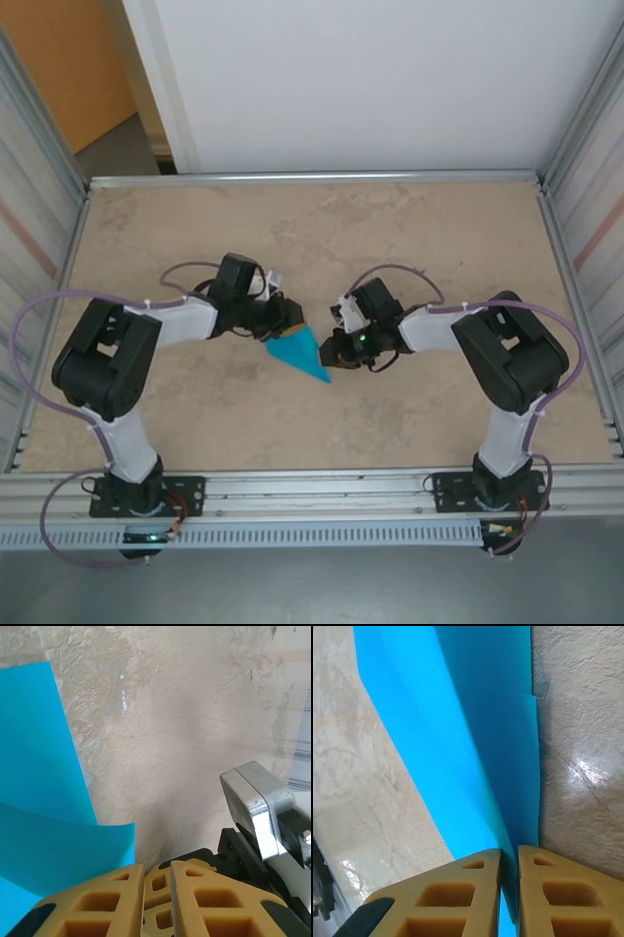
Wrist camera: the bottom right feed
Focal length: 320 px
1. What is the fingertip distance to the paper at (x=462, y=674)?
around 5.5 cm
